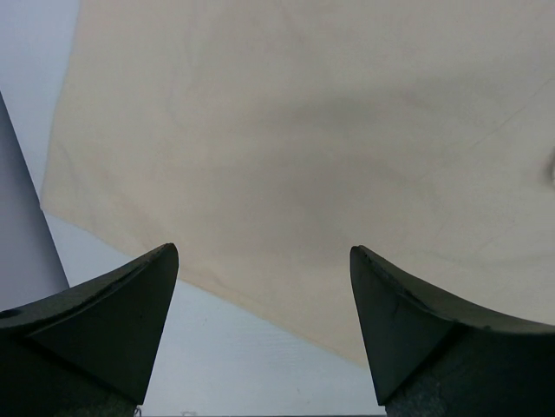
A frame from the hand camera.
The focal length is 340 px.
forward distance from fingertips along the gripper's pointing direction to the tan cloth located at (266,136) (inches): 5.8
